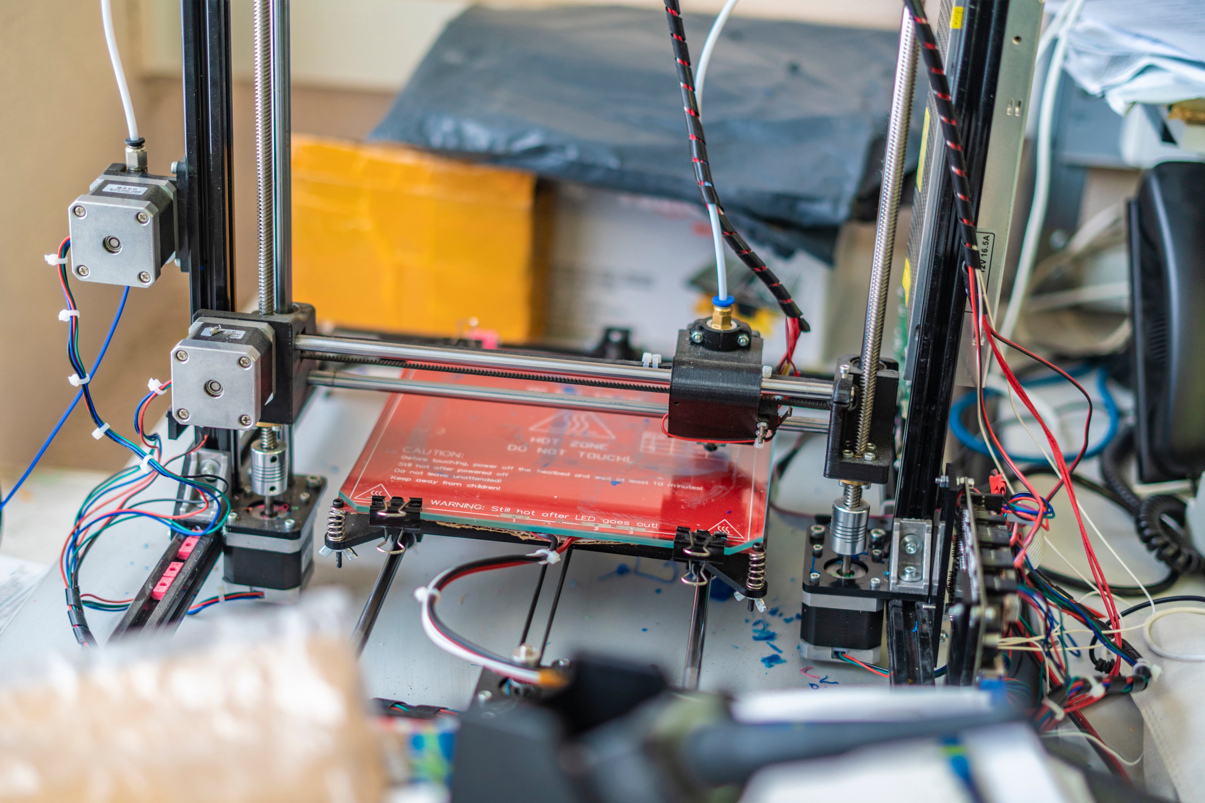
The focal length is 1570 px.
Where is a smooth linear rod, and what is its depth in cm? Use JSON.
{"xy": [539, 364], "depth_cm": 74.0}
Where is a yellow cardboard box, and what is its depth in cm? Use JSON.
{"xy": [417, 240], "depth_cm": 113.3}
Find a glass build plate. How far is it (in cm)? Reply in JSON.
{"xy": [557, 467], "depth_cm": 79.6}
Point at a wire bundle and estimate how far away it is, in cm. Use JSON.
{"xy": [118, 483], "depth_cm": 82.5}
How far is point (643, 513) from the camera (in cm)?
75.7
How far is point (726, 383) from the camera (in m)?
0.72
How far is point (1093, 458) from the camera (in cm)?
92.9
